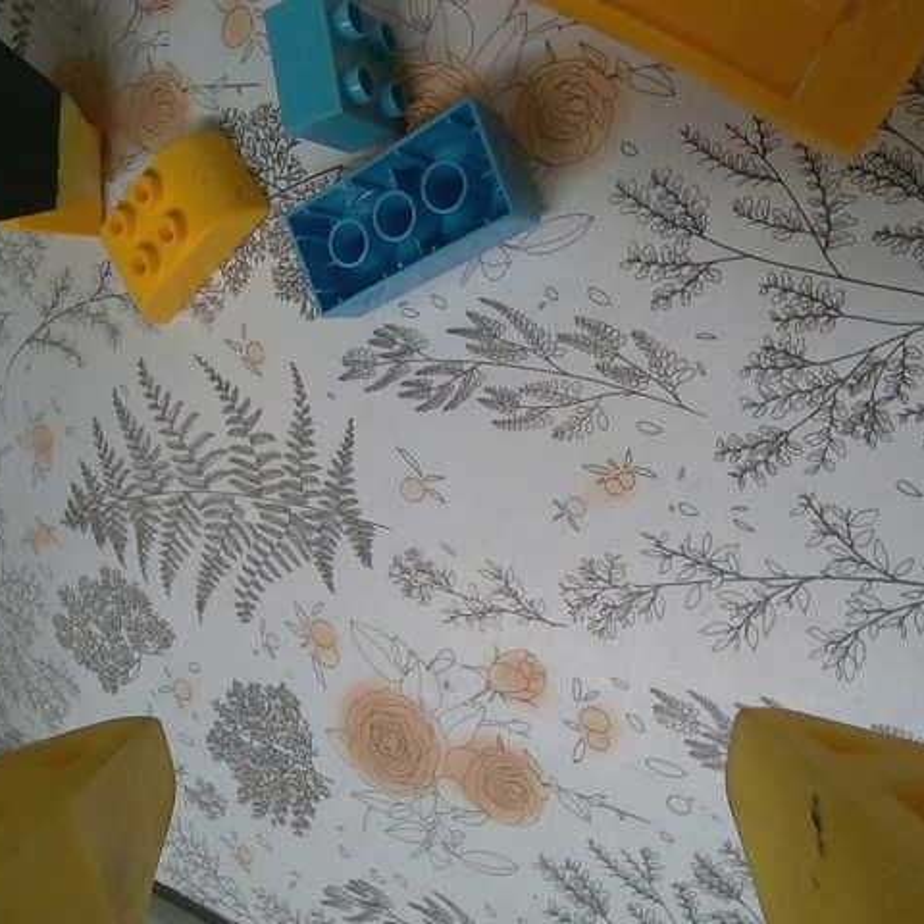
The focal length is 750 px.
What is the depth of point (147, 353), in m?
0.280
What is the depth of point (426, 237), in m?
0.203
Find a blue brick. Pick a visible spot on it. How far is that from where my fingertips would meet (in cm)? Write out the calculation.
Where the fingertips would meet: at (450, 747), depth ~ 9.3 cm
Blue brick: at (445, 193), depth ~ 19.3 cm
Forward = object depth - fingertip depth = 19.3 - 9.3 = 10.0 cm
Right of the fingertips ~ 0.0 cm
Down from the fingertips ~ -10.5 cm
Straight-line distance = sqrt(forward**2 + right**2 + down**2) = sqrt(10.0**2 + 0.0**2 + (-10.5)**2) = 14.5 cm
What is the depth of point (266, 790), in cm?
29.2
